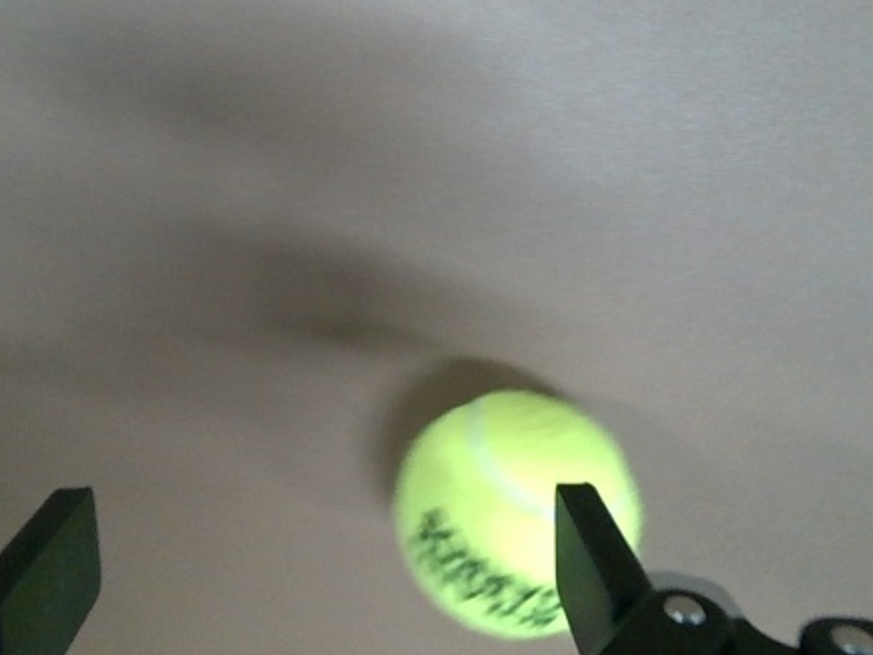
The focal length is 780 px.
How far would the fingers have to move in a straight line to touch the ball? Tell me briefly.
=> Estimated at 5.4 centimetres.
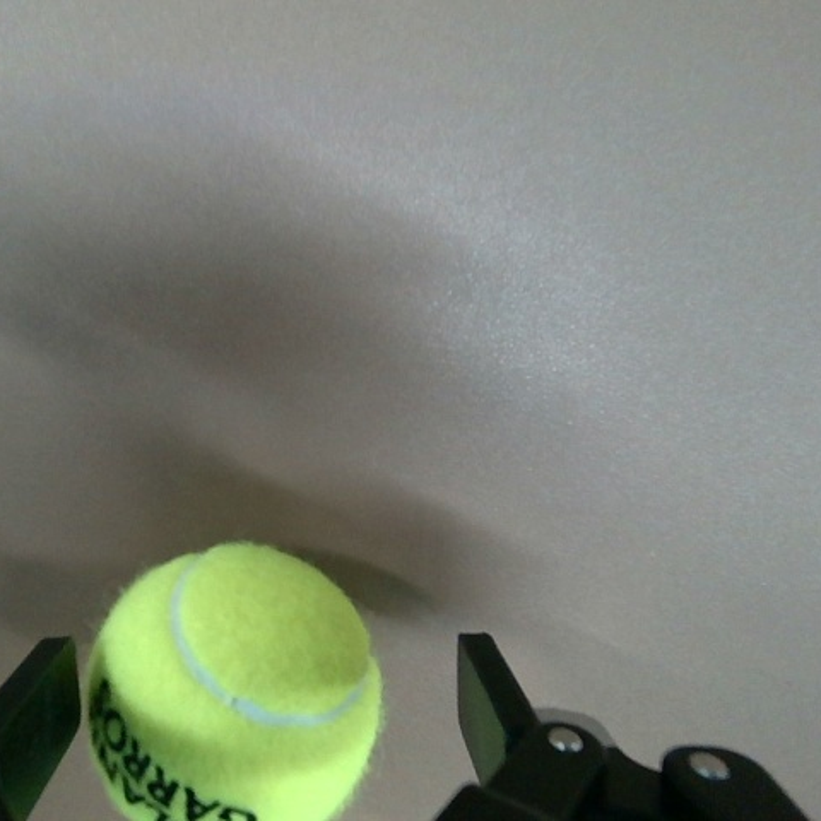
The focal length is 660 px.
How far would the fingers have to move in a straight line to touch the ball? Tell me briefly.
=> Estimated at 4.6 centimetres.
